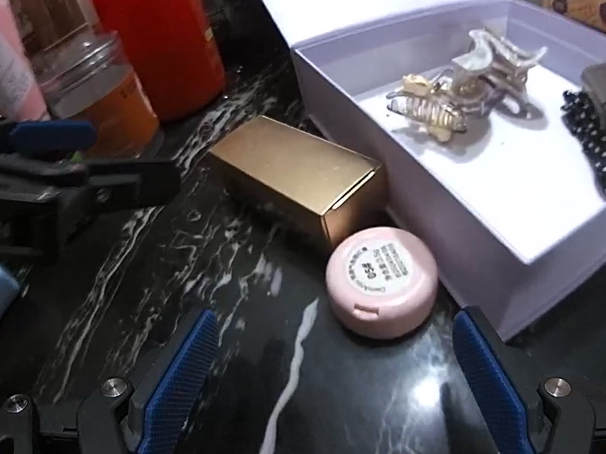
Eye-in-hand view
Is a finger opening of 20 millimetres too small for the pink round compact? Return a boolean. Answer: True
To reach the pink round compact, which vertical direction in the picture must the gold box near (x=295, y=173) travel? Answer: Down.
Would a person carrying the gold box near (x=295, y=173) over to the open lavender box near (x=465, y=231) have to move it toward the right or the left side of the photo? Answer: Right.
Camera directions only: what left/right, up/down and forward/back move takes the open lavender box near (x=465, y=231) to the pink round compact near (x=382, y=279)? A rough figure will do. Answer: 28 millimetres left, 20 millimetres down and 19 millimetres forward.
